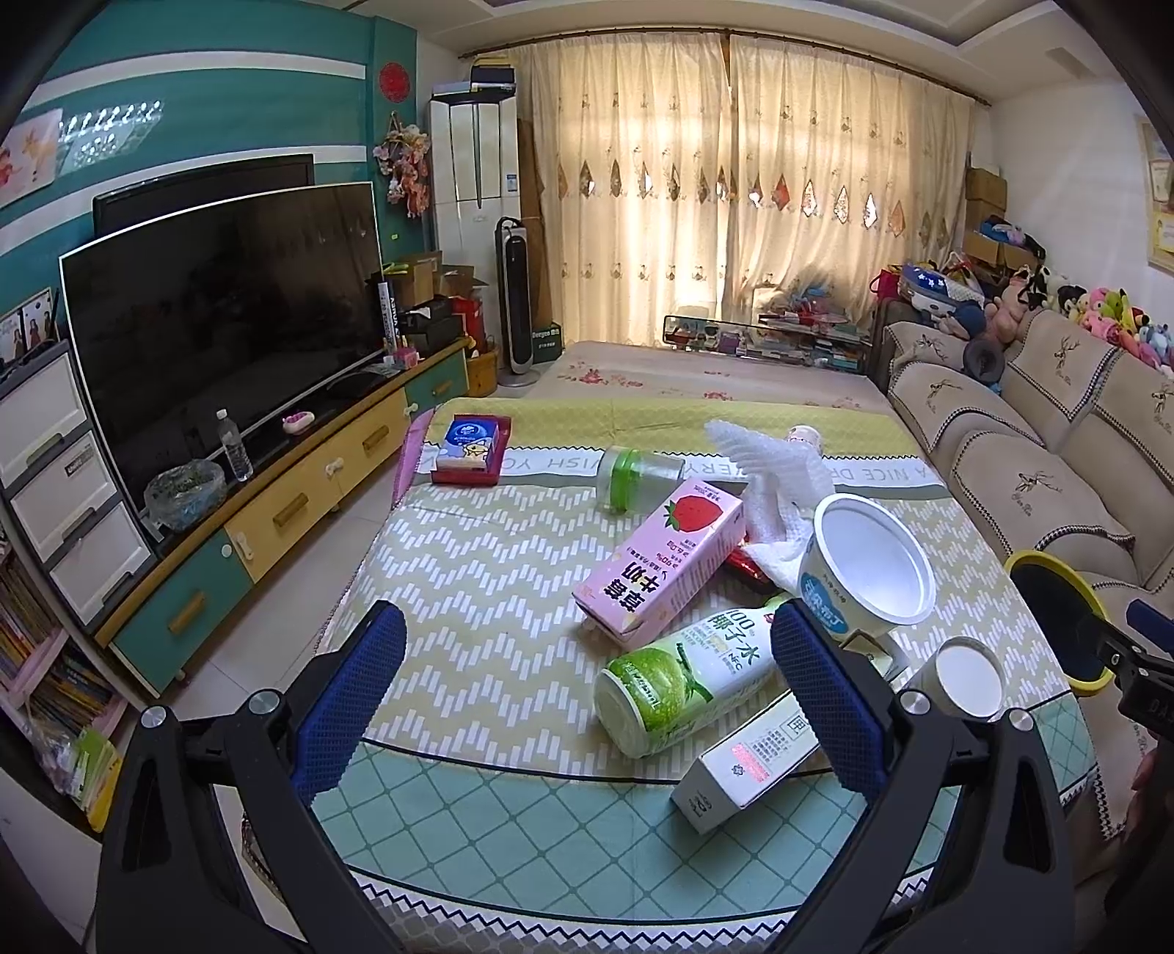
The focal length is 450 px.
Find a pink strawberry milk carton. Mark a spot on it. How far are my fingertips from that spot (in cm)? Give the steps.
Where the fingertips would meet: at (581, 601), depth ≈ 13.1 cm
Pink strawberry milk carton: at (660, 561), depth ≈ 28.0 cm
Ahead = object depth - fingertip depth = 28.0 - 13.1 = 14.9 cm
Right of the fingertips ≈ 5.0 cm
Down from the fingertips ≈ 1.4 cm
Total distance = √(ahead² + right² + down²) = √(14.9² + 5.0² + 1.4²) = 15.8 cm
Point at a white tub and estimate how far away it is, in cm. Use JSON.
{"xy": [869, 561], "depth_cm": 23.6}
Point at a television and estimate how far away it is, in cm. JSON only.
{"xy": [227, 323], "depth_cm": 111.1}
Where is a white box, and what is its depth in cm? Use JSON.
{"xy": [748, 764], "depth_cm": 15.2}
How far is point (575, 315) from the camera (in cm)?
288.9
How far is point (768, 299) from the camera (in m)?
2.592
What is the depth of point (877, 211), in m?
1.968
